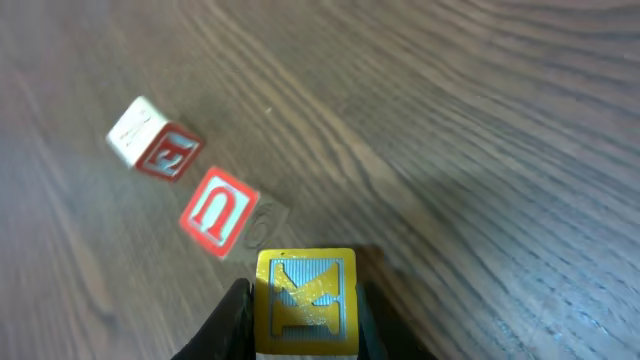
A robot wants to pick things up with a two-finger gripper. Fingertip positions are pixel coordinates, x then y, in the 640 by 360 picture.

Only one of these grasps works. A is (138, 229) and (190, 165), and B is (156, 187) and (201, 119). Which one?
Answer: B

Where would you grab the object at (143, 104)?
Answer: [[147, 181], [194, 112]]

